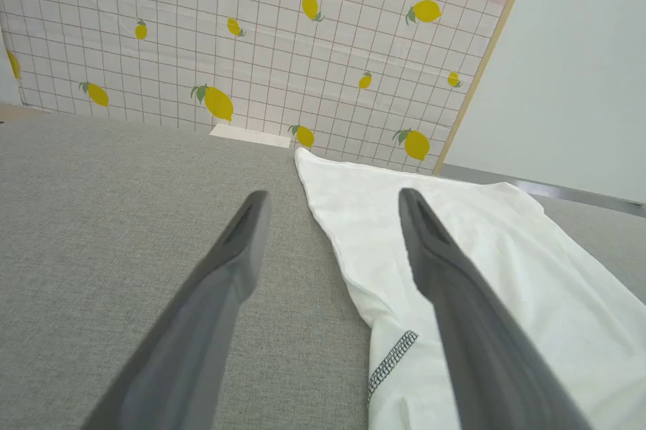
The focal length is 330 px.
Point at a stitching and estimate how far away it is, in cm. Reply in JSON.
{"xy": [391, 363], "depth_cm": 20.9}
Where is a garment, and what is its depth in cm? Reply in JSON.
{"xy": [553, 295], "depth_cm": 30.5}
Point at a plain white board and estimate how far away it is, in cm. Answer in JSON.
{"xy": [619, 67], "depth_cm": 102.1}
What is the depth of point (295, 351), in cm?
21.6
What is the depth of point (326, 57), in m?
0.86
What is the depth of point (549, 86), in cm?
105.6
